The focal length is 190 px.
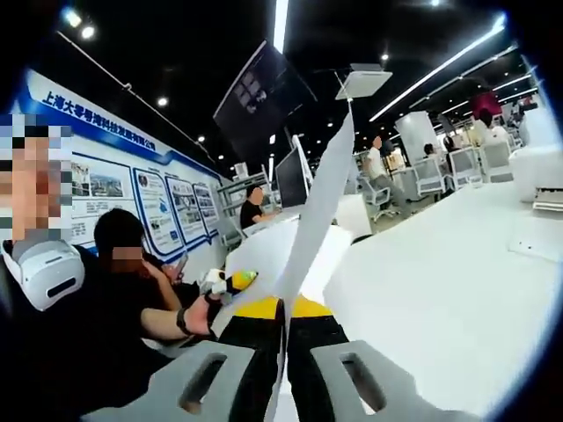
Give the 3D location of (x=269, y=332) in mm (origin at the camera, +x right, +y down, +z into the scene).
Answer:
(-6, 54, 72)

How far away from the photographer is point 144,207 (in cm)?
164.8

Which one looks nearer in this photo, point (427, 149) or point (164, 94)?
point (164, 94)

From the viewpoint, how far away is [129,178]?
1464 mm

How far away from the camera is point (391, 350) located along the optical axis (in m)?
0.15

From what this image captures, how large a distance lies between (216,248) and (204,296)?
339.1 cm

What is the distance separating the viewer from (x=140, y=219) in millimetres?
1518

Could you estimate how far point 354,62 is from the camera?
207.5cm

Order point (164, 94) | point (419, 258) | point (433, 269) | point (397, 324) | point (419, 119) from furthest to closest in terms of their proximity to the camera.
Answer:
point (419, 119) → point (164, 94) → point (419, 258) → point (433, 269) → point (397, 324)

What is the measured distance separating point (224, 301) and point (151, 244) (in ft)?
5.98

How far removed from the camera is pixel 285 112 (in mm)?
644

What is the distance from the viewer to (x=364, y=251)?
482 millimetres

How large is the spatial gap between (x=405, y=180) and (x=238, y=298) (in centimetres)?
333.9

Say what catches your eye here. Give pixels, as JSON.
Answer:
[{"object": "papers", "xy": [321, 210]}]

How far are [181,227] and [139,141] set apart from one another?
1378mm

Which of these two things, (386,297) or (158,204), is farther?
(158,204)

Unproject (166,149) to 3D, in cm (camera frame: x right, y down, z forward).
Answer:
(-192.6, -107.0, 253.1)

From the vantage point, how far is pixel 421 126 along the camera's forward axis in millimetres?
4067
